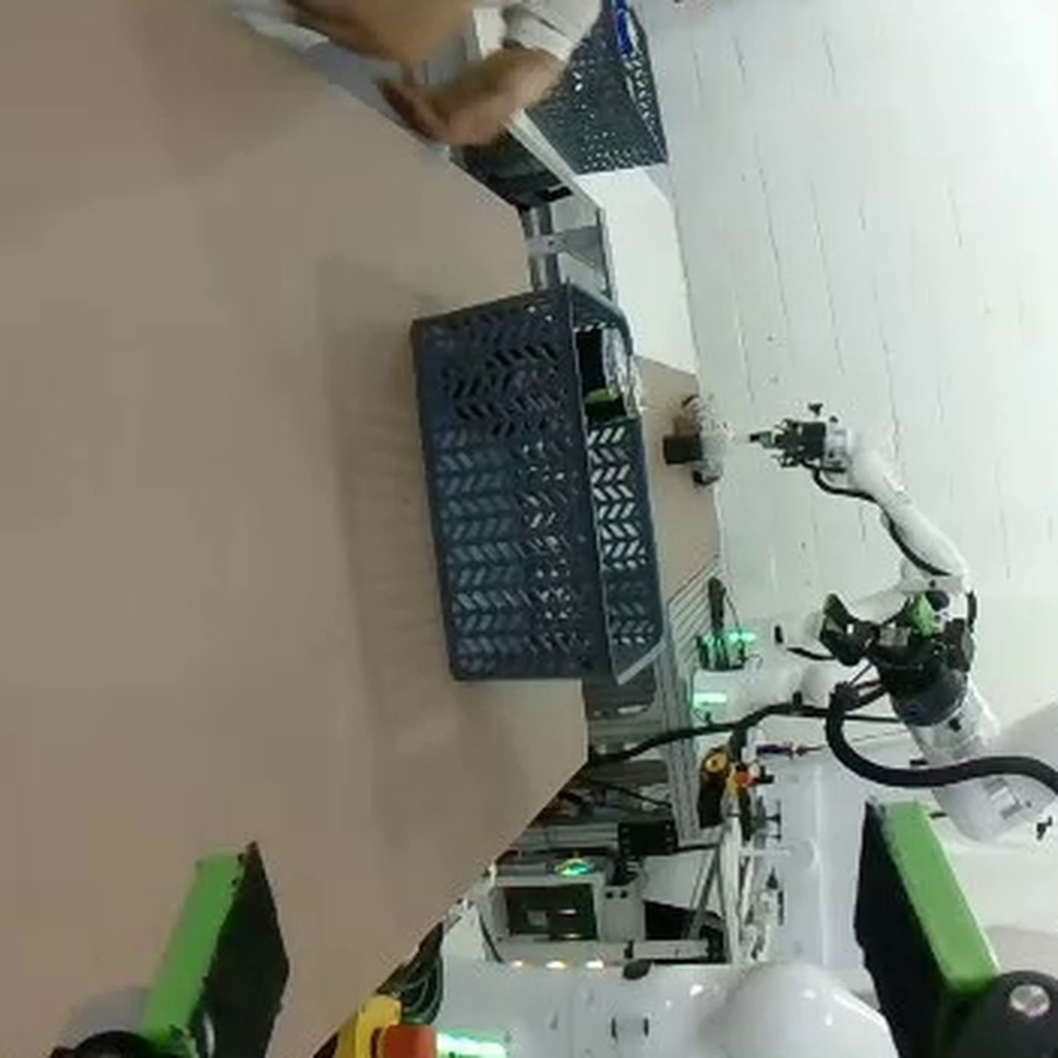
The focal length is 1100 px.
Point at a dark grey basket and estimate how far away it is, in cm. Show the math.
Location: (538, 492)
Endpoints: (515, 299), (560, 676)
Span in pixels = sqrt((560 - 515)^2 + (676 - 299)^2) = 380 px
Real span ≈ 27.0 cm
Depth = focal length * real span / span in pixels = 1100 * 27.0 / 380 = 78.2 cm
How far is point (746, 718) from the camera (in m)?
2.490
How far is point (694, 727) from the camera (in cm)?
248.3
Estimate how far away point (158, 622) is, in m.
0.477
